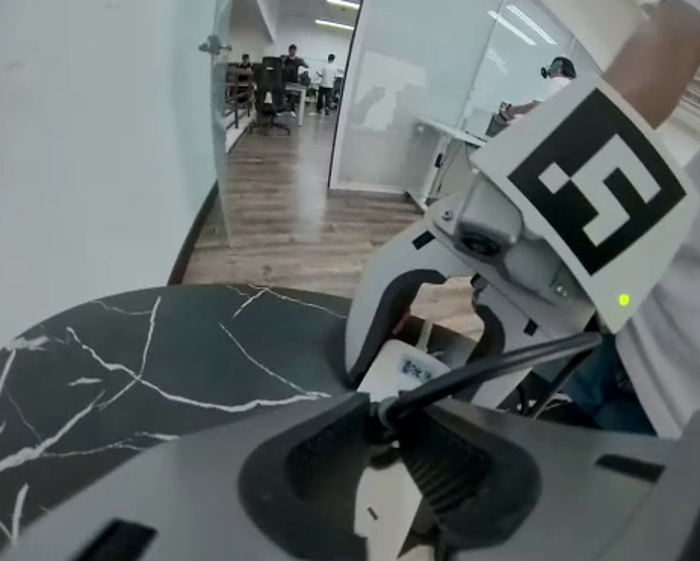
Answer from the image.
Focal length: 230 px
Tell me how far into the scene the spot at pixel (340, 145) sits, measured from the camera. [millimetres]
1651
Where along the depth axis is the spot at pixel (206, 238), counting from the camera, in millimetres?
1273
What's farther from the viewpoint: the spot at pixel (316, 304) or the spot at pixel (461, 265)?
spot at pixel (316, 304)
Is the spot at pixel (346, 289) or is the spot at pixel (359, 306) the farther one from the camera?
spot at pixel (346, 289)
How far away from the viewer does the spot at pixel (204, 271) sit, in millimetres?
1115
